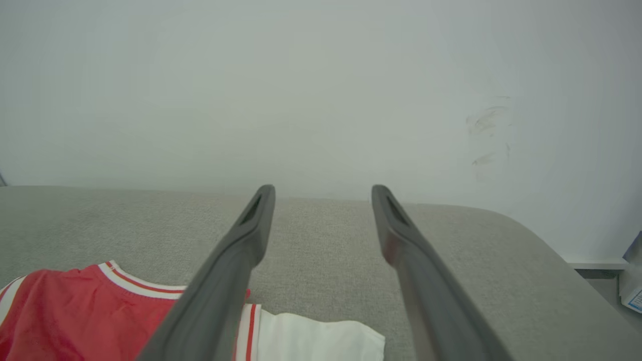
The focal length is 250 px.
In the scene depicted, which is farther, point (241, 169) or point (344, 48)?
point (241, 169)

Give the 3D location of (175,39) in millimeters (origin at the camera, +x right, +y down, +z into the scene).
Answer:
(-302, -291, 502)

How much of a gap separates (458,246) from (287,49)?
46.8cm

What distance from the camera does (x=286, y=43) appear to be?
491 millimetres

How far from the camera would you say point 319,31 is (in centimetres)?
47.8

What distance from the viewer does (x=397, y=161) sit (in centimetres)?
58.0

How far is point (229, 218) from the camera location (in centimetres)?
36.6

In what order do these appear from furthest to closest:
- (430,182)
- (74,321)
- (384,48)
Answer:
(430,182)
(384,48)
(74,321)

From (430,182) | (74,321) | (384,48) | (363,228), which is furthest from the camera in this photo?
(430,182)

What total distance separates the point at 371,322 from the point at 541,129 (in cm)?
58.8

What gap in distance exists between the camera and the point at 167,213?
1.238ft

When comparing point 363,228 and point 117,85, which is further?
point 117,85

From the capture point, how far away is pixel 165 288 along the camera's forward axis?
24.6 cm

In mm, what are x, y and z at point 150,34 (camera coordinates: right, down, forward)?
(-359, -304, 502)

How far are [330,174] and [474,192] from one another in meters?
0.362

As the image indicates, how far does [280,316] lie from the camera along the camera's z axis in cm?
22.3

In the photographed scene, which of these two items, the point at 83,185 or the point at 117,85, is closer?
the point at 117,85

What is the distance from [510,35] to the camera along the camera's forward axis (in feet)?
1.488

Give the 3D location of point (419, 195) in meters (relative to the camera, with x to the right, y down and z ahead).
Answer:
(0.251, 0.045, 0.616)

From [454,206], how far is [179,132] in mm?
627

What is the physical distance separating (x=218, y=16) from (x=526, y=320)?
0.663 metres

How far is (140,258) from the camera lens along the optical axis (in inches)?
11.22

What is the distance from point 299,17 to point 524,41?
0.441 m
